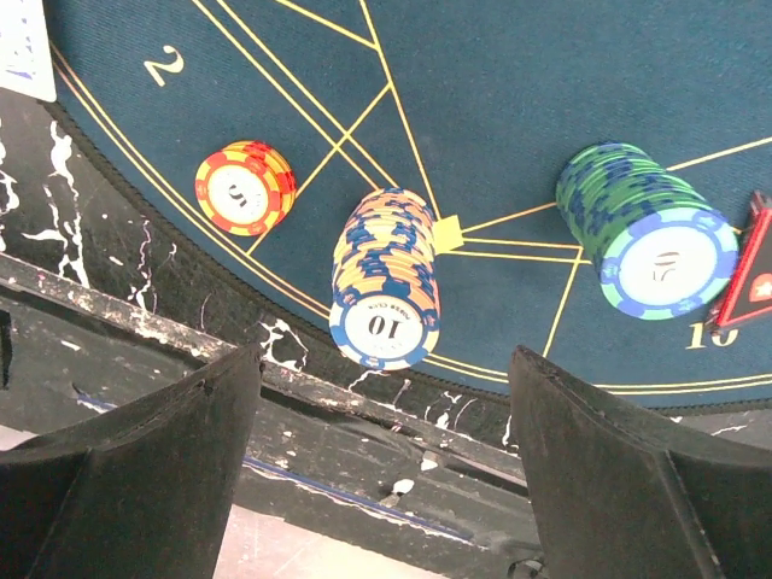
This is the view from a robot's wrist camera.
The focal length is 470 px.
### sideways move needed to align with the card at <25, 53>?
It comes to 137mm to the left.

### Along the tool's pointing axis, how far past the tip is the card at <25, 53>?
Estimated 105mm.

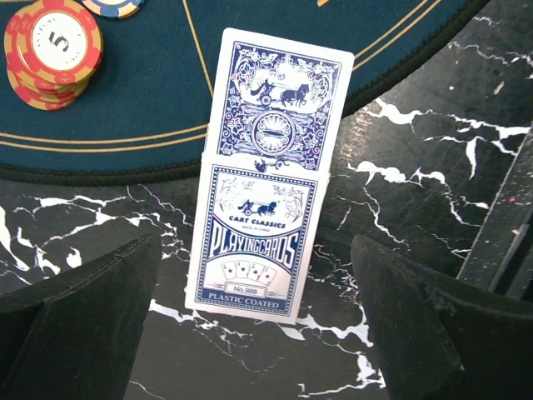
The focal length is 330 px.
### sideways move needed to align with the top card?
It comes to 12mm to the right.

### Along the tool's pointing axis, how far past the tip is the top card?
Estimated 62mm.

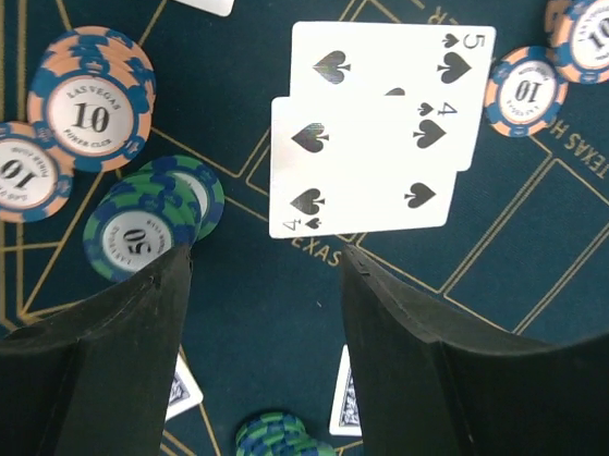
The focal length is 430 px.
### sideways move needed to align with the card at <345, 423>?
It comes to 47mm to the right.

